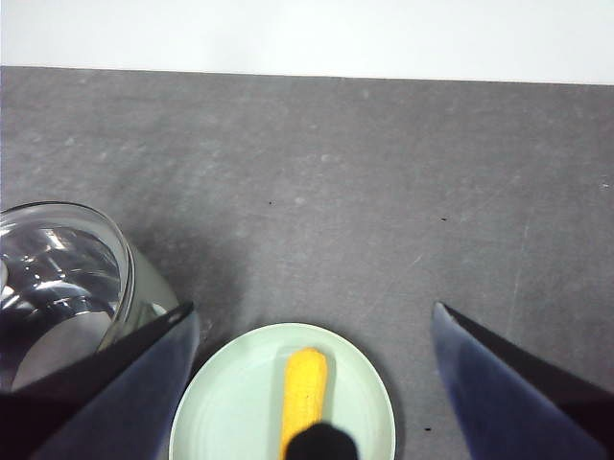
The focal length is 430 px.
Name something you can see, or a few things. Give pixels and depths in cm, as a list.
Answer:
- plate (241, 403): 41.4 cm

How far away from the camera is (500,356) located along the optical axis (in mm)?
95

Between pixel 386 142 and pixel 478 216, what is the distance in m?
0.17

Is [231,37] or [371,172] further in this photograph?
[231,37]

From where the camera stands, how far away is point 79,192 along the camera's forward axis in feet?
2.03

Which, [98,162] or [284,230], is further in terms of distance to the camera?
[98,162]

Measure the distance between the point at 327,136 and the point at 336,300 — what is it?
270mm

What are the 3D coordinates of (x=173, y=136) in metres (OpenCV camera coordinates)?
(-0.220, -0.144, 0.674)

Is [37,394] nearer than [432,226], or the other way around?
[37,394]

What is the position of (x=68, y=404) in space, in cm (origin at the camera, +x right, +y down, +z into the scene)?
(-4.1, 2.9, 7.2)

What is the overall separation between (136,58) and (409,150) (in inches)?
20.78

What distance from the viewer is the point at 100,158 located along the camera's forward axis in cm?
65.9

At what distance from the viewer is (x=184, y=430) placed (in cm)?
39.3

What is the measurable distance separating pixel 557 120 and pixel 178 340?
0.64 metres

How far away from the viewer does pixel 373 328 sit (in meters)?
0.45

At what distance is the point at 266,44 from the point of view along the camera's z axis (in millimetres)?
709

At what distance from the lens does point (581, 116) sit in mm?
605

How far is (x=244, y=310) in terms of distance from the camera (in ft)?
1.57
